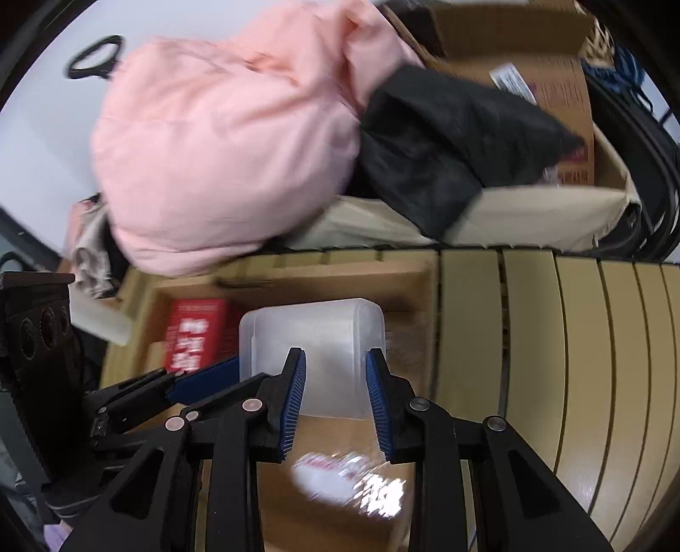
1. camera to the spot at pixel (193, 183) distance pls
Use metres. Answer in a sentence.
The distance from the camera to the spot at pixel (193, 183) is 0.193 metres.
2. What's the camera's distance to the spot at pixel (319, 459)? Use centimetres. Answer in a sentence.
The camera is separated from the spot at pixel (319, 459) by 18.1 centimetres.
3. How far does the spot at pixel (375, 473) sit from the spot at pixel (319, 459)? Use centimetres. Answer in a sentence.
The distance of the spot at pixel (319, 459) from the spot at pixel (375, 473) is about 4.8 centimetres.
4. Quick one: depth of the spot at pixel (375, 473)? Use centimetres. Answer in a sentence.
In this image, the depth of the spot at pixel (375, 473) is roughly 16.1 centimetres.
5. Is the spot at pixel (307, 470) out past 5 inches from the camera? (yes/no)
yes
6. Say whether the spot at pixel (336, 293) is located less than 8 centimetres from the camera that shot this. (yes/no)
no
